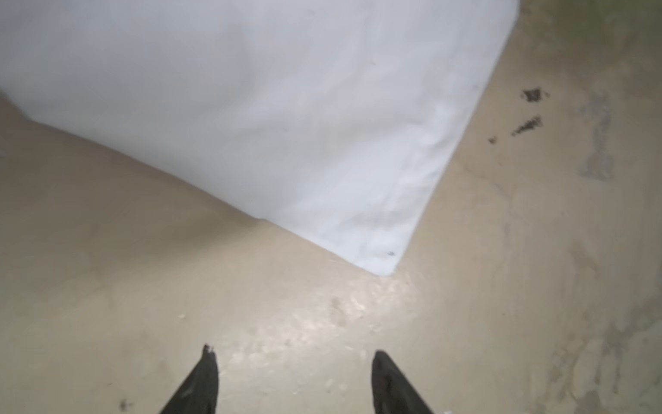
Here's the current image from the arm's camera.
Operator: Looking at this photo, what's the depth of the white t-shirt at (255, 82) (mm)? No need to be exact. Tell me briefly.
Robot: Estimated at 147 millimeters.
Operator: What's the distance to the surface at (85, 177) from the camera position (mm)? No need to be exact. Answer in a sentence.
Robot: The camera is 129 millimeters from the surface at (85, 177).
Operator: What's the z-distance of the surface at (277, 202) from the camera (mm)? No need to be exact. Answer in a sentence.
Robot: It's 158 millimeters away.
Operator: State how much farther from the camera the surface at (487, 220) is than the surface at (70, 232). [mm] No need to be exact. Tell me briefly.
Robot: 69 millimeters.
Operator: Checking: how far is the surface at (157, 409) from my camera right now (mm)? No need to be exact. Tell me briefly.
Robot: Somewhere near 152 millimeters.
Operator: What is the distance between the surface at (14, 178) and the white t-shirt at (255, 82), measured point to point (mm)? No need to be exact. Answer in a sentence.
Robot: My estimate is 125 millimeters.
